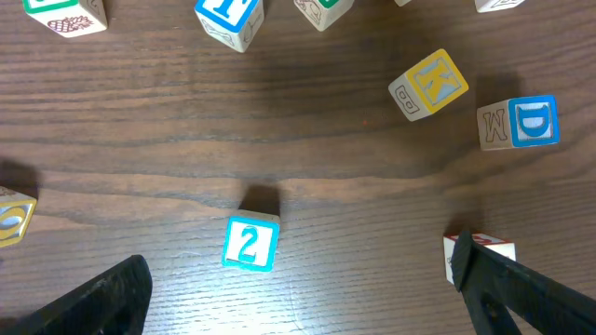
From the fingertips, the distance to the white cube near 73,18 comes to 7.9 inches.
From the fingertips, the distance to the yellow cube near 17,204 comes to 7.5 inches.
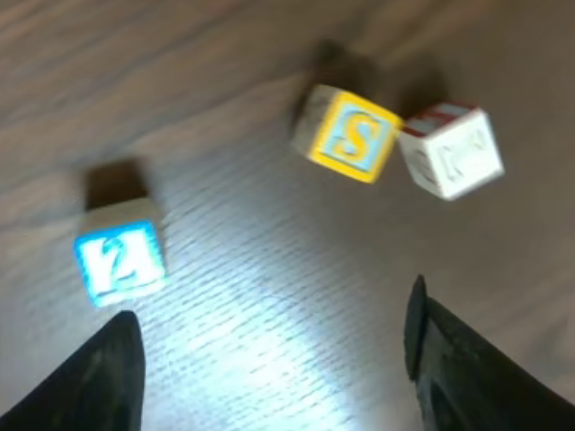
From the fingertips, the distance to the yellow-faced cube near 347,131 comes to 4.7 inches.
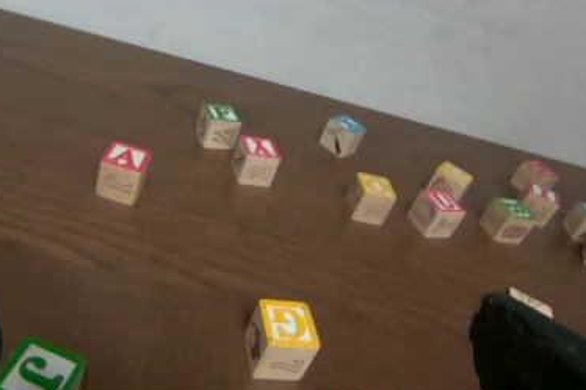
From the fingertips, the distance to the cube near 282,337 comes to 7.5 inches.
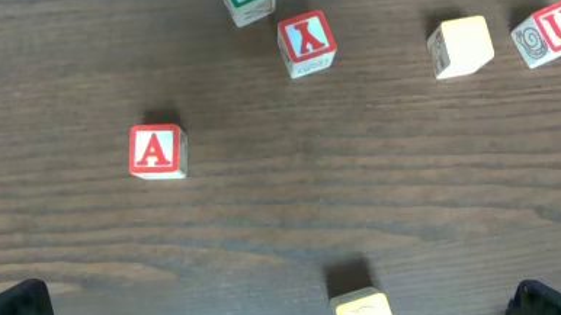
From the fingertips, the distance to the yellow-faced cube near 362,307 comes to 7.6 inches.
